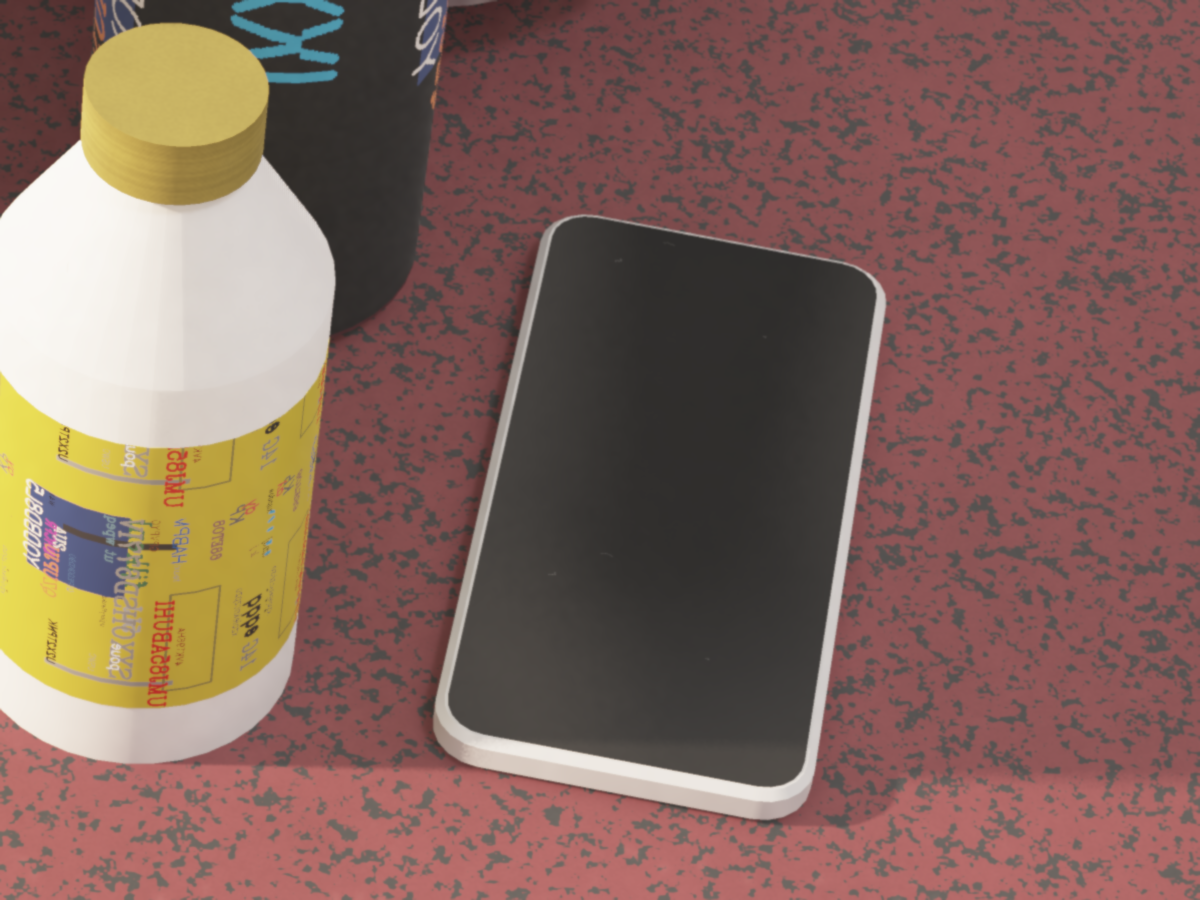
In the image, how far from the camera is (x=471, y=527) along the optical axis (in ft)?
3.059

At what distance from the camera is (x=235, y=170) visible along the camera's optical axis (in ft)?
2.641

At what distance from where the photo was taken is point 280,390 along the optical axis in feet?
2.717

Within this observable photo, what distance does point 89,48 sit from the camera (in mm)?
1014

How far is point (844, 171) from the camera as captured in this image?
101.5cm

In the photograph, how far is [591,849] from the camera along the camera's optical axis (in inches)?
34.68

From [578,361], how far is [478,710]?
3.67 inches

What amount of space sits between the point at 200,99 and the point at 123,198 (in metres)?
0.021

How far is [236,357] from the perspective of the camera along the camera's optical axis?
817mm

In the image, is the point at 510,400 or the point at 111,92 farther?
the point at 510,400

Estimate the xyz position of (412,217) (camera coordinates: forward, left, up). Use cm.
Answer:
(95.7, 3.6, 4.5)

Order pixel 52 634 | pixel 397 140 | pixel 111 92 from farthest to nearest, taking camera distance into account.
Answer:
1. pixel 397 140
2. pixel 52 634
3. pixel 111 92

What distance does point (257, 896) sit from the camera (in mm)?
865

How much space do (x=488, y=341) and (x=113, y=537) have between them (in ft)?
0.478

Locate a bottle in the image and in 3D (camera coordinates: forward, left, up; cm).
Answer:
[157,410], at (81.8, 7.3, 0.7)

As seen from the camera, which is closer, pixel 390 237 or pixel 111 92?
pixel 111 92

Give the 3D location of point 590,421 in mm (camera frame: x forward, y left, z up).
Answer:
(944, 2, 5)
